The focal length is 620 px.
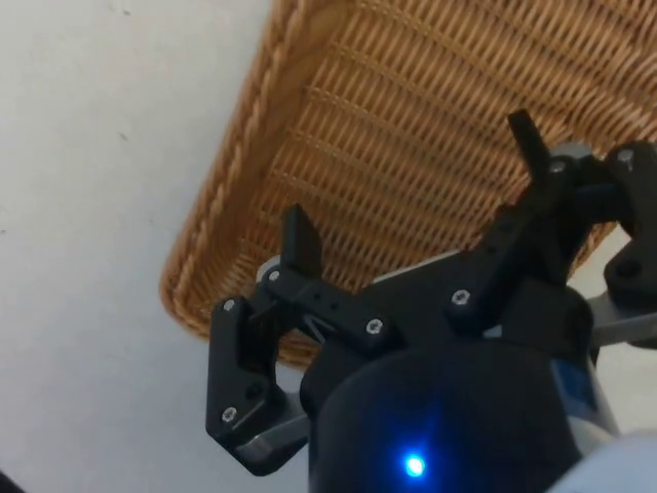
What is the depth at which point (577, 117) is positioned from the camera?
316 mm

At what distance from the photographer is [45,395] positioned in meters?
0.485

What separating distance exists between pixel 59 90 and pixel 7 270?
0.141m

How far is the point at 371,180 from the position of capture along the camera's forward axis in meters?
0.344

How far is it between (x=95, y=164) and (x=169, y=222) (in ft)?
0.174

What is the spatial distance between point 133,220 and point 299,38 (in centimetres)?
18.0

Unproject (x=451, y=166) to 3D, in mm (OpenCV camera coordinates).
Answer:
(65, -49, 337)

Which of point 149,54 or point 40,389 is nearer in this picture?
point 149,54

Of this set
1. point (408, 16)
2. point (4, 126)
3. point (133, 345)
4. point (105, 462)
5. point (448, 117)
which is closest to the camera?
point (408, 16)

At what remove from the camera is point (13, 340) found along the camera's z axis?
452mm

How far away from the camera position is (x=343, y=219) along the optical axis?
359 millimetres

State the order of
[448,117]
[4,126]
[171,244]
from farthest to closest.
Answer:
1. [171,244]
2. [4,126]
3. [448,117]

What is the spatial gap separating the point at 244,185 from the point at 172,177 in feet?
0.232

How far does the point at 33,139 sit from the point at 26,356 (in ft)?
0.597

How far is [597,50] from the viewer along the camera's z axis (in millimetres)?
298

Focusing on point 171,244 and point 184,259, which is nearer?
point 184,259

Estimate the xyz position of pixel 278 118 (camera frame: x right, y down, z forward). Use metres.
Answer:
(-0.025, -0.067, 0.302)

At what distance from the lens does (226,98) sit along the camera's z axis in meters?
0.336

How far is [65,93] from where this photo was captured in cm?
34.1

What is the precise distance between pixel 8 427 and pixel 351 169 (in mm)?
370

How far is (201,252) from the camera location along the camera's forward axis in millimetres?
316

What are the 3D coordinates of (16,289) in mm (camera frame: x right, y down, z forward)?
(-211, 21, 424)

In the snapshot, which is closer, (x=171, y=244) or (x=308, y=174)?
(x=308, y=174)
